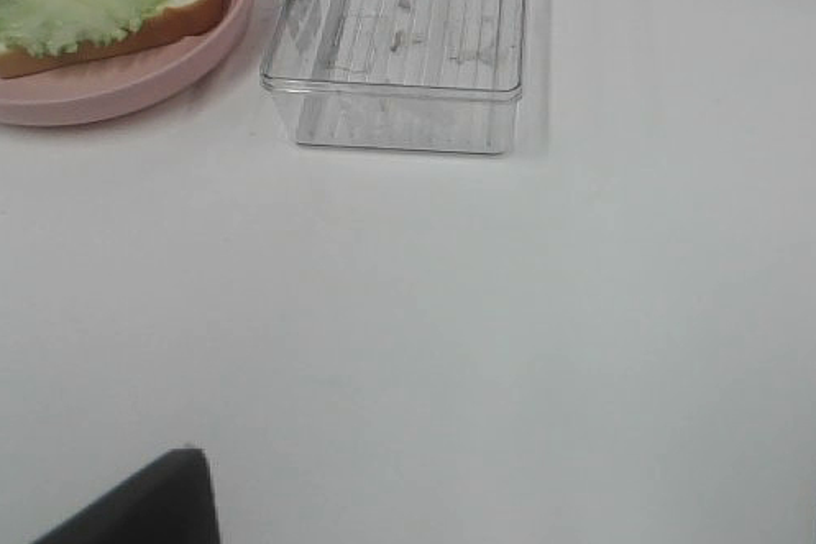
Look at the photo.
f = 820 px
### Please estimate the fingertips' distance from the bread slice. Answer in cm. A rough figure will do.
45

